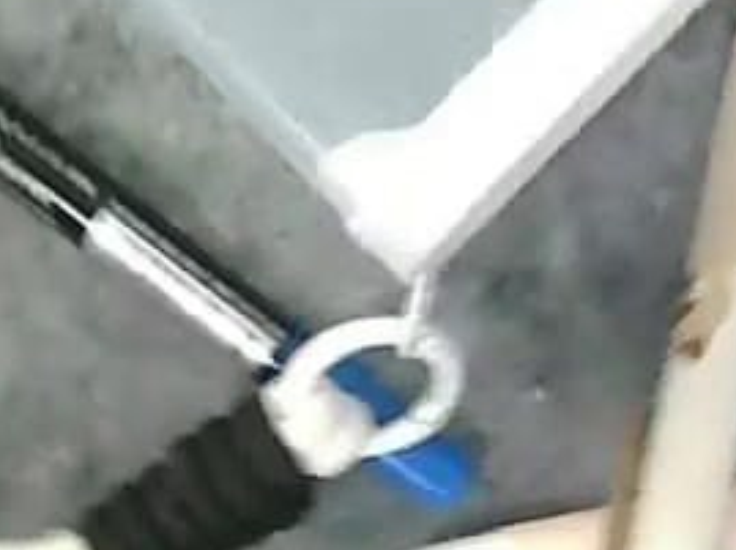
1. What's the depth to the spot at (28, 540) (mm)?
178 millimetres
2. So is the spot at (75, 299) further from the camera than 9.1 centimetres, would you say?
yes
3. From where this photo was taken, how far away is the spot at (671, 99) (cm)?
16.9 centimetres
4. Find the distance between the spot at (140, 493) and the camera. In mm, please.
175 millimetres
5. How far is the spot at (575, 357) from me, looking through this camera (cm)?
17.0 centimetres
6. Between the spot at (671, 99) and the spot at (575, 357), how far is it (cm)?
3.6 centimetres
